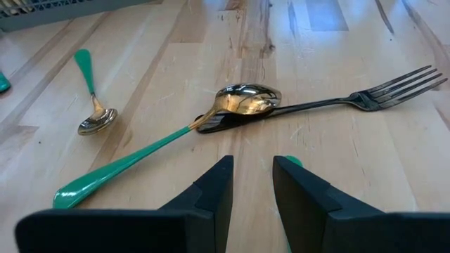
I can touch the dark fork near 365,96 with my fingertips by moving 11.3 centimeters right, 1.4 centimeters up and 10.2 centimeters forward.
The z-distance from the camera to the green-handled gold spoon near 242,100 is 19.3 centimeters.
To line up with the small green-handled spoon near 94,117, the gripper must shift left.
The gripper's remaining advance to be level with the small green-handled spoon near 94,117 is 10.4 centimeters.
